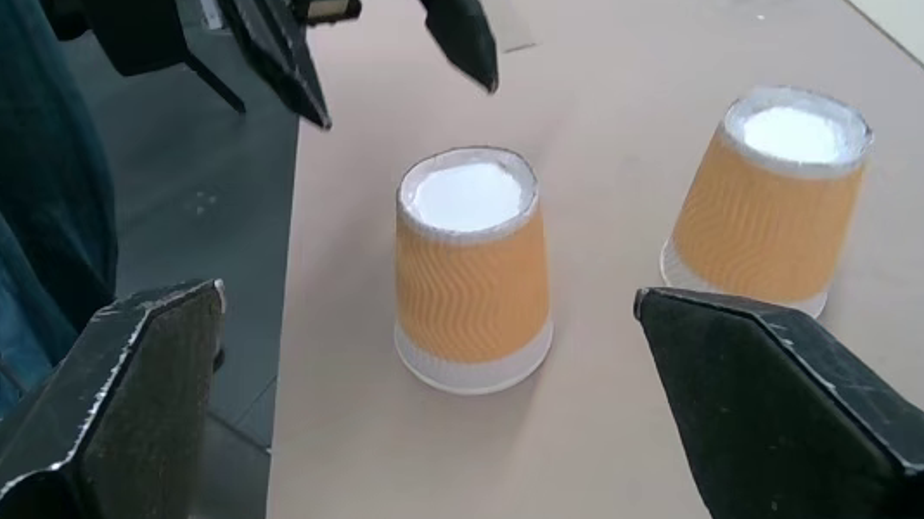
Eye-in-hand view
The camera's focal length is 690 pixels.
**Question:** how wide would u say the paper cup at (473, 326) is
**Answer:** Approx. 5.9 cm.

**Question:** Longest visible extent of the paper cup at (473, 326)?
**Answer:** Approx. 10.3 cm.

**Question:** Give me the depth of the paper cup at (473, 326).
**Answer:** Approx. 27.1 cm.

